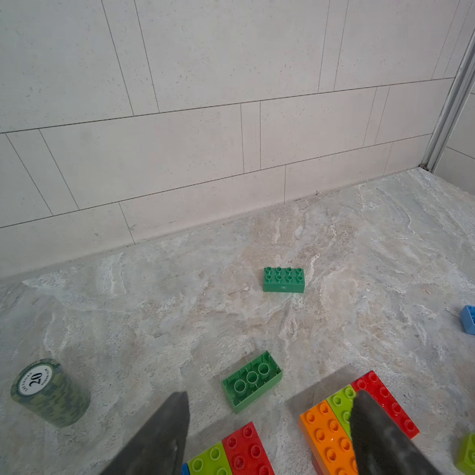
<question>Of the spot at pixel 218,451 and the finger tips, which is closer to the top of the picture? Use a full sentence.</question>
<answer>The finger tips are nearer the top of the picture than the spot at pixel 218,451.</answer>
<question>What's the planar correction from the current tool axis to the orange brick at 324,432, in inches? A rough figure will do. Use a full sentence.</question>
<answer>It's 2 inches to the right and 6 inches down in the gripper's frame.</answer>
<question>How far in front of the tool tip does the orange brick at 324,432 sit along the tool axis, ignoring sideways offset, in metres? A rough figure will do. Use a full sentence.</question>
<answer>Depth-wise, along the approach, the orange brick at 324,432 lies in front of the fingers by 0.08 metres.</answer>
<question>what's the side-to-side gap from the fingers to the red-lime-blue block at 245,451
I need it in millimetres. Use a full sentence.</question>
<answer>Laterally, the red-lime-blue block at 245,451 lies away from the gripper tips by 22 millimetres to the left.</answer>
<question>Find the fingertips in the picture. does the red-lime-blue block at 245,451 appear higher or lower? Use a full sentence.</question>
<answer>The red-lime-blue block at 245,451 is lower in the picture.</answer>
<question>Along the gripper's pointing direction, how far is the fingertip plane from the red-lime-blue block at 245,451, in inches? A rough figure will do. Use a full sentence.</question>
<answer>In the gripper's forward direction, the gap from the tips to the red-lime-blue block at 245,451 measures 3 inches.</answer>
